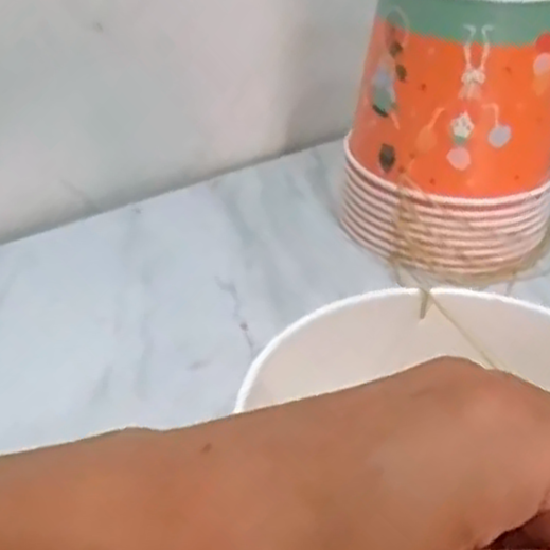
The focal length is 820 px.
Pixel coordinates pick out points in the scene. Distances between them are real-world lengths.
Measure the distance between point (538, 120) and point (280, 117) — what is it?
25.4 cm

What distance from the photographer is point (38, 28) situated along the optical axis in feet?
1.854

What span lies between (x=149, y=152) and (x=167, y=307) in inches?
7.16

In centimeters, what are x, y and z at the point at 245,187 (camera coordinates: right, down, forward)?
(-2.5, -7.4, 69.0)

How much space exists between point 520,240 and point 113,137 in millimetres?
326

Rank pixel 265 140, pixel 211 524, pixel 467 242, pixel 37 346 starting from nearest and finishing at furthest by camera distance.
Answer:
pixel 211 524 < pixel 37 346 < pixel 467 242 < pixel 265 140

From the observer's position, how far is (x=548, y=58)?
53.1 cm

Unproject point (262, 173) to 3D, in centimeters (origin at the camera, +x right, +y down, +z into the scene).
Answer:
(-1.1, -8.8, 71.0)

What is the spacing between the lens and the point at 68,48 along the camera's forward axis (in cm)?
58.9

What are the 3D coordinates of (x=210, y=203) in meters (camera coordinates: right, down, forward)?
(-0.052, -0.057, 0.656)

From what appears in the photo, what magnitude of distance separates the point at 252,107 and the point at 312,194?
0.324 ft

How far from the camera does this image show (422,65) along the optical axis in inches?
21.14

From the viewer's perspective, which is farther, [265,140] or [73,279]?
[265,140]

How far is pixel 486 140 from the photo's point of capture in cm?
54.4

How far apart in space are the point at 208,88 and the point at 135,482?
1.760 ft

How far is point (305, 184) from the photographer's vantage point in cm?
69.4

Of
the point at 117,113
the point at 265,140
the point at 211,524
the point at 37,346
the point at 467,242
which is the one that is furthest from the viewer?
the point at 265,140

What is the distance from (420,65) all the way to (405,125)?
0.041 metres

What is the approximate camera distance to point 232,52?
677 millimetres

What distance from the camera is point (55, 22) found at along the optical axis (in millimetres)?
572

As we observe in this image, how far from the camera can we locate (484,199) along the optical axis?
0.564 m

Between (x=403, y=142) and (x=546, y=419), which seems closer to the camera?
(x=546, y=419)

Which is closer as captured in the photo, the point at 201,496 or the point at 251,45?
the point at 201,496
